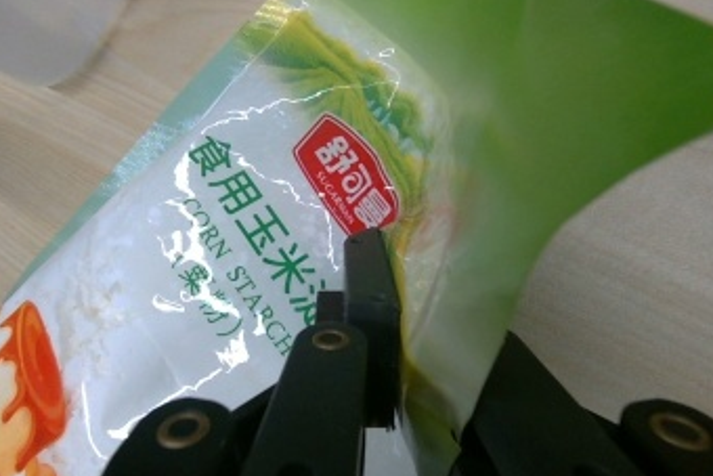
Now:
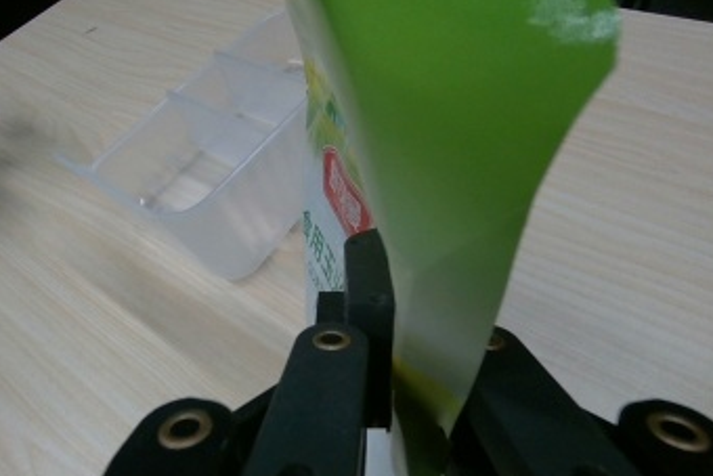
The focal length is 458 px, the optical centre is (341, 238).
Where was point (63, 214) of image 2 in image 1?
out of view
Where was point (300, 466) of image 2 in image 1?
on the gripper
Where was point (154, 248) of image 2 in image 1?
out of view
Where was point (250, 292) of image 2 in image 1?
[86, 101]
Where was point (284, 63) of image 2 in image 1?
out of view
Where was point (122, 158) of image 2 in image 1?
out of view
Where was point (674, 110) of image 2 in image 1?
out of view
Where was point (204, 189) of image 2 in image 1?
out of view
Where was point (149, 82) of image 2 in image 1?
out of view
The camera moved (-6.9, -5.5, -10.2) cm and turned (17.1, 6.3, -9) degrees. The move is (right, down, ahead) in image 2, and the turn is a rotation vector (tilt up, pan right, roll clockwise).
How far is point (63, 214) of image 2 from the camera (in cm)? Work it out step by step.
In image 1: out of view, so can't triangulate
Depth ≈ 36.9 cm
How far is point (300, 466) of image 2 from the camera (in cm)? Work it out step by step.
In image 1: it moves with the camera, so can't triangulate
Depth ≈ 5.0 cm
